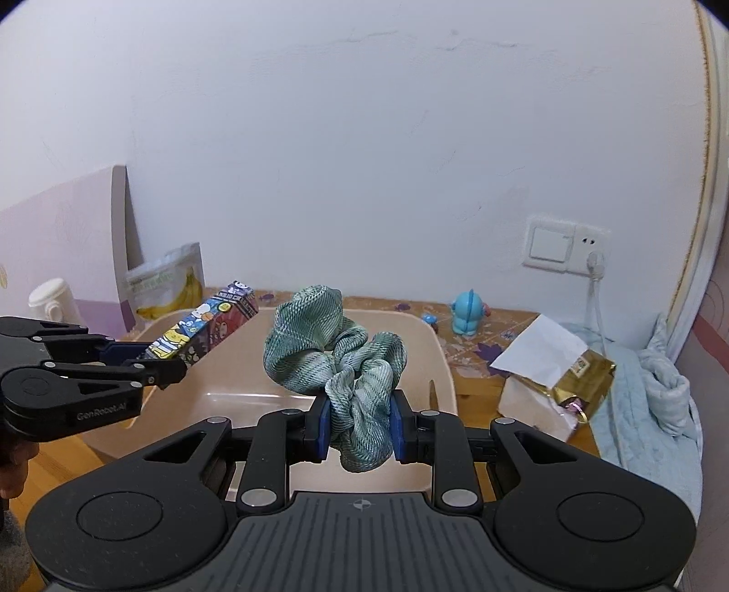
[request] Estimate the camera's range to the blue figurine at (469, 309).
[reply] ~48.5 centimetres.
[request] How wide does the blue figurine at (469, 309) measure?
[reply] ~4.9 centimetres.
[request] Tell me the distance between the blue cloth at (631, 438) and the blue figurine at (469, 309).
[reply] ~31.9 centimetres.
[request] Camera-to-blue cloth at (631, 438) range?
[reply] ~34.7 centimetres.
